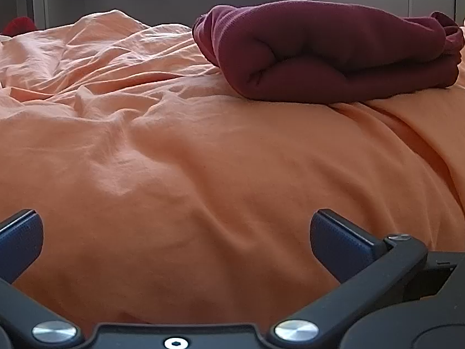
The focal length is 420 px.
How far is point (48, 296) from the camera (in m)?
0.198
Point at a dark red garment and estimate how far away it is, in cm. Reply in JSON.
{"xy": [302, 52], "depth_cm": 28.8}
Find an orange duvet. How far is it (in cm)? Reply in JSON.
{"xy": [176, 194], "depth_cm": 21.1}
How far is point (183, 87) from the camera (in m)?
0.330
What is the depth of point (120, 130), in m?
0.260
